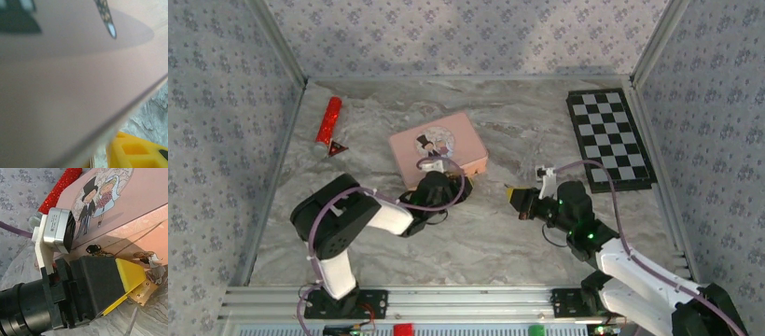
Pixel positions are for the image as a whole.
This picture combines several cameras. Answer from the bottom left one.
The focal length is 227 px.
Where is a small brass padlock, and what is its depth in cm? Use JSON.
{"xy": [144, 293], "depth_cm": 25.6}
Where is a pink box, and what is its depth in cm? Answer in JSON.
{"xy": [149, 192], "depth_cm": 22.9}
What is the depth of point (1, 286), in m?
0.652
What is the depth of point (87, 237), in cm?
27.2
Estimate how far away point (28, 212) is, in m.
0.767
